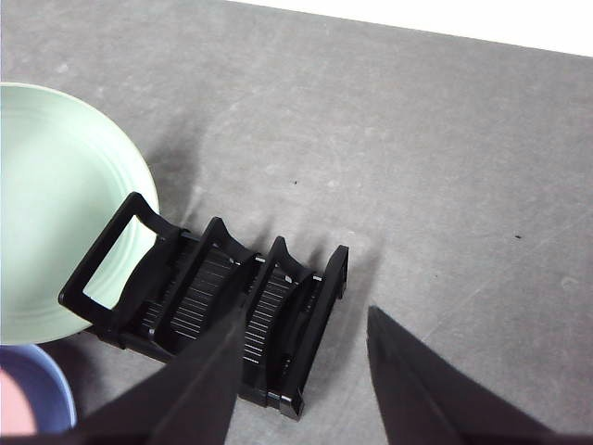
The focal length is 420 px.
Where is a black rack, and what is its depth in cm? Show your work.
Pixel: (190, 278)
Opposite edges: (89, 250), (323, 333)
Size in pixels = √((323 - 89)² + (333 - 250)²) = 248 px
Physical size ≈ 18.9 cm
Depth = focal length · physical size / size in pixels = 420 · 18.9 / 248 = 32.0 cm
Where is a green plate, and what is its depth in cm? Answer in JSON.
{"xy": [70, 166], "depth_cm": 36.4}
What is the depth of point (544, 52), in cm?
52.5
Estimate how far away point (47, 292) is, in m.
0.339
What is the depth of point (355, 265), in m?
0.388
